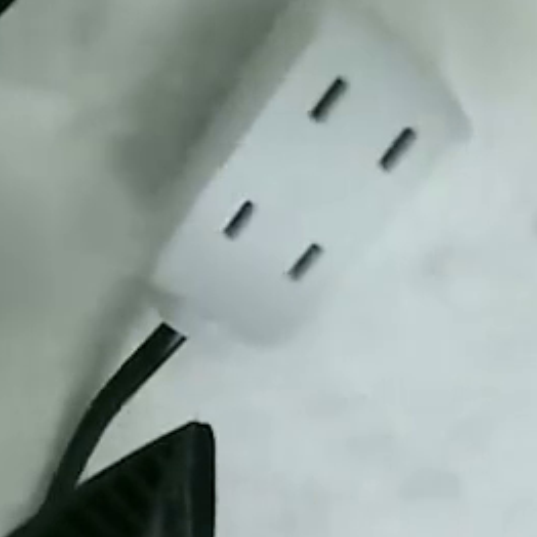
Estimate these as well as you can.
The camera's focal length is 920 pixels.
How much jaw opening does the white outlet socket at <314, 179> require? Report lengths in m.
0.032

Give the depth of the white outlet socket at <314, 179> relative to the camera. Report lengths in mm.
147

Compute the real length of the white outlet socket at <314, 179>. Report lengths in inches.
2.4

